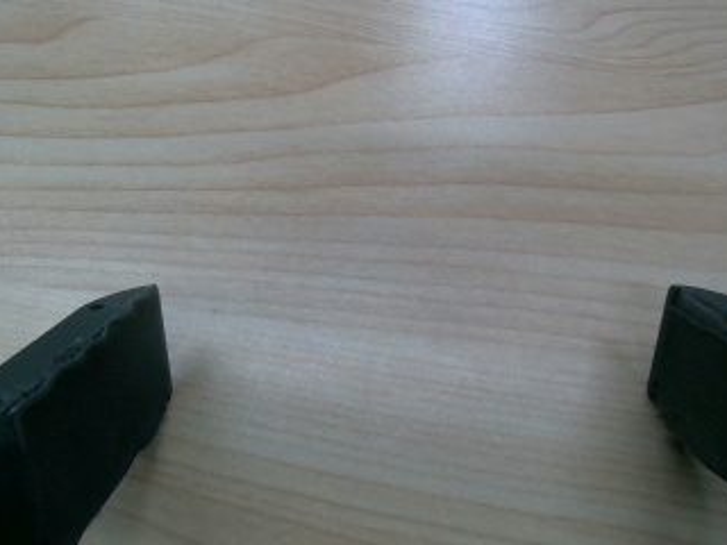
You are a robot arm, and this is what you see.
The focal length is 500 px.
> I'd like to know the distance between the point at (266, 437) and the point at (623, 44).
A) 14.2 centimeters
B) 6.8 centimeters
A
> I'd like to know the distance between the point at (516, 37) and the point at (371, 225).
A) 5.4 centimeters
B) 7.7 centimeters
B
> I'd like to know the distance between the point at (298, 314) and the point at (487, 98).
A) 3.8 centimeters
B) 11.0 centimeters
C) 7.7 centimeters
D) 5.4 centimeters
C
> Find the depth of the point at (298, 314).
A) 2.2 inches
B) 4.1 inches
B
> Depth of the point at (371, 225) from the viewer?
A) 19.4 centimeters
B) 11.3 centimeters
B
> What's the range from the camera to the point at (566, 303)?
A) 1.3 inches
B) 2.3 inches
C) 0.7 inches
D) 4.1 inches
D
